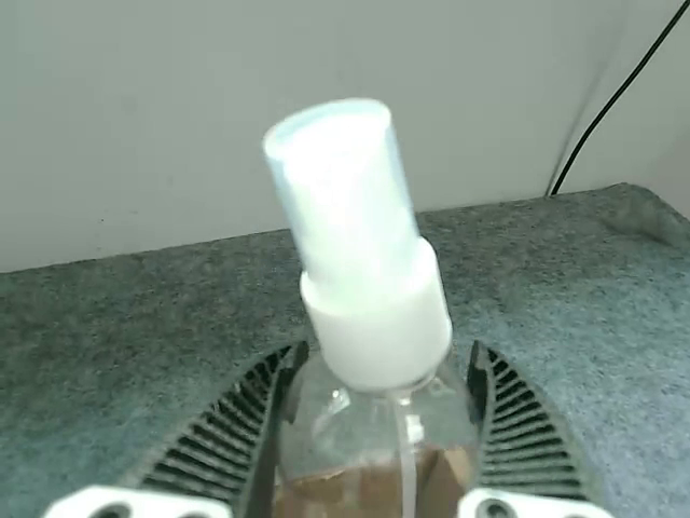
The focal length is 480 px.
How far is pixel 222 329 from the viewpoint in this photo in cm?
23.7

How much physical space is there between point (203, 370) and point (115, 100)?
0.450 ft

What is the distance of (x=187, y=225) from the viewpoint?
0.943 ft

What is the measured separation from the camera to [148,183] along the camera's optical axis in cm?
26.6

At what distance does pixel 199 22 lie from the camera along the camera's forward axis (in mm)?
230

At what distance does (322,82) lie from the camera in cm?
26.6

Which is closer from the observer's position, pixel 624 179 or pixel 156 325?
pixel 156 325

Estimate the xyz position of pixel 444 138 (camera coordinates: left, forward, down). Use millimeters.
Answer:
(-57, 315, -78)

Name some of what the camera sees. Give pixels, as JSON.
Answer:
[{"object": "capped bottle", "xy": [372, 427]}]

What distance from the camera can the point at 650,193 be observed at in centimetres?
38.2

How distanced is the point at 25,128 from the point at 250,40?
115 mm

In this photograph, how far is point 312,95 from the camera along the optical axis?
0.883 ft

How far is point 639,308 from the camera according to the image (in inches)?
10.61

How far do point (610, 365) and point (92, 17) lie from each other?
286 millimetres

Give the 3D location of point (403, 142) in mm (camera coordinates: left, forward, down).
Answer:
(-29, 307, -74)

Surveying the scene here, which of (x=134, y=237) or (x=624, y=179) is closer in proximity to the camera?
(x=134, y=237)

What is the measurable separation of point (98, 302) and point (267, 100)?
5.38 inches

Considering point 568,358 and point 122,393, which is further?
point 568,358
